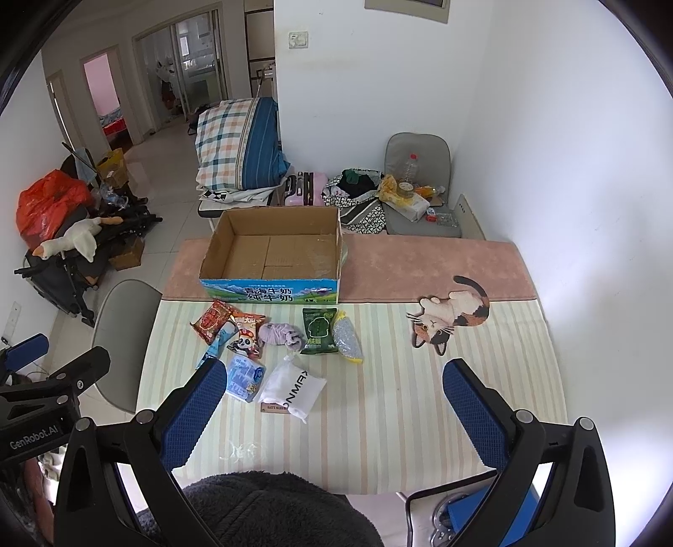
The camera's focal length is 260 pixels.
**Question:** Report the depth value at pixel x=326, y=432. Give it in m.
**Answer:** Depth: 0.481 m.

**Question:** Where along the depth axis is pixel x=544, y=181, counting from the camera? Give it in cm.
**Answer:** Estimated at 60.5 cm.

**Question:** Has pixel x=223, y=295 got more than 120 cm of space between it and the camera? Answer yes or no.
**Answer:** No.

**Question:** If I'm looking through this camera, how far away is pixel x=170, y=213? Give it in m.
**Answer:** Somewhere near 1.901 m.

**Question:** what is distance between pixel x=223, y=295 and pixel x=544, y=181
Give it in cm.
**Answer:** Estimated: 104.4 cm.

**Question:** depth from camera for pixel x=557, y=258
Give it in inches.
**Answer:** 23.0 in.

